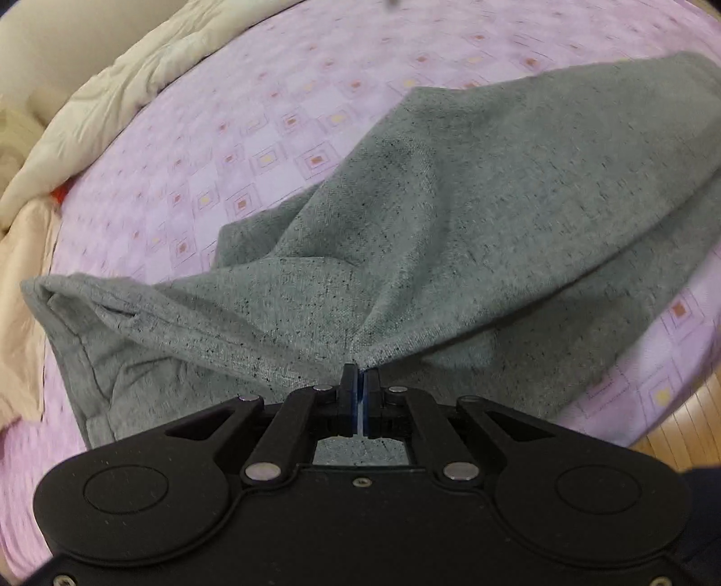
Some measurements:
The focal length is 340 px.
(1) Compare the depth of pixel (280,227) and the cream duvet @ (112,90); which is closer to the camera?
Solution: Pixel (280,227).
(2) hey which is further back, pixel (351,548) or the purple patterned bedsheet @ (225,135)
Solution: The purple patterned bedsheet @ (225,135).
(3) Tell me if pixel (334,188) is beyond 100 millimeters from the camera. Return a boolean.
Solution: True
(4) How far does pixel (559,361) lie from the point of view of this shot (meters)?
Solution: Approx. 0.158 meters.
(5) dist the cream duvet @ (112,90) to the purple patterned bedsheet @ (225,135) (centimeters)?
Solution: Approx. 65.2 centimeters.
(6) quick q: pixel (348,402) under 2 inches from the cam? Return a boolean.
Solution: False
